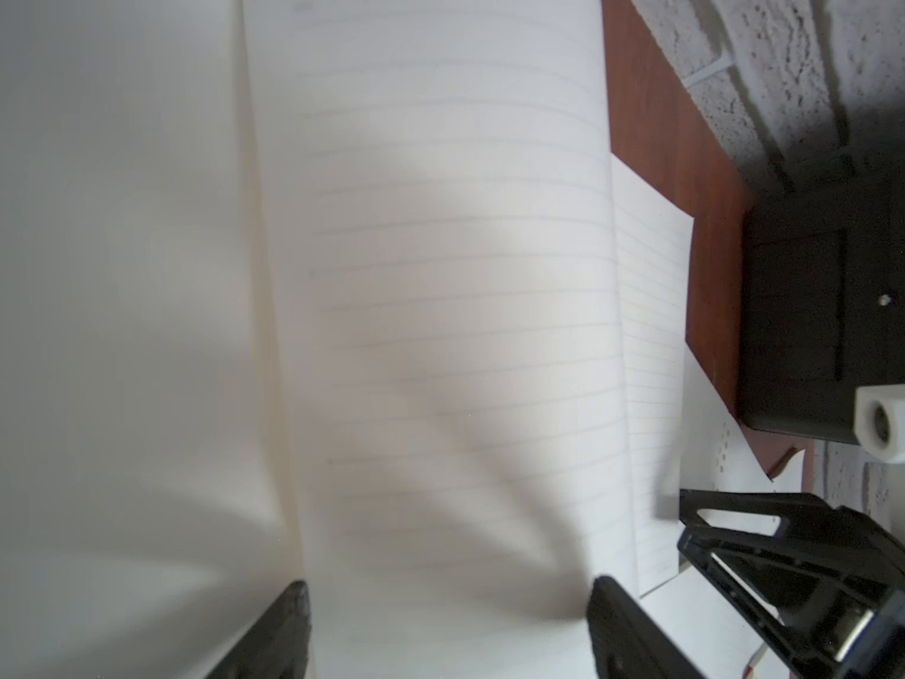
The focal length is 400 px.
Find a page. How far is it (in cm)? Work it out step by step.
Location: (655, 228)
Endpoints: (651, 187), (676, 571)
Size in the image = √((676 − 651)² + (571 − 187)²) = 385 px
Real size ≈ 22.7 cm
Depth = focal length × real size ÷ size in the image = 400 × 22.7 ÷ 385 = 23.6 cm
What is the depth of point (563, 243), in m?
0.094
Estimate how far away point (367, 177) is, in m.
0.090
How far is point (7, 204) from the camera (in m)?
0.070
